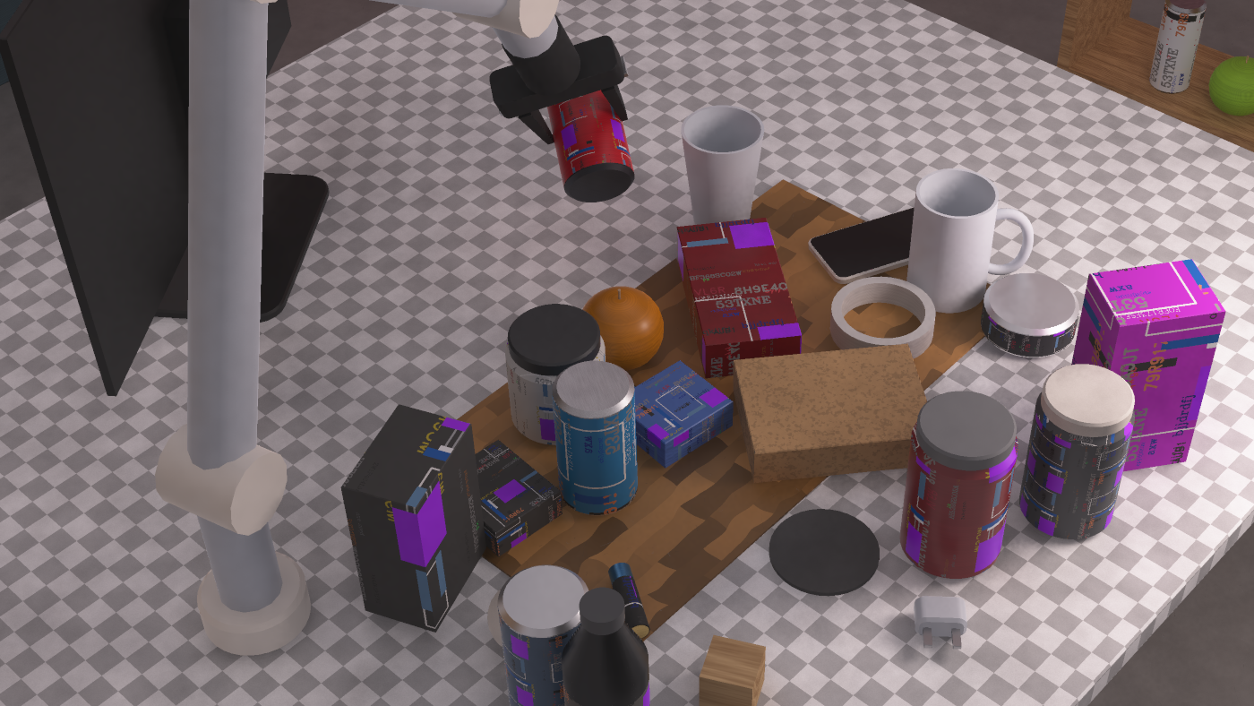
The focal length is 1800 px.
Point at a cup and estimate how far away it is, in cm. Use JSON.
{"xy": [722, 173], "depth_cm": 169.6}
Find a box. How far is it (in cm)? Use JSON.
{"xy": [735, 294], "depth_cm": 163.3}
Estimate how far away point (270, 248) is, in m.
1.753
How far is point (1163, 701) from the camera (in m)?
2.069
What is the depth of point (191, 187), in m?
1.200
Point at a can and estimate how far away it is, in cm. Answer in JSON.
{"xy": [538, 632], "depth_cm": 125.9}
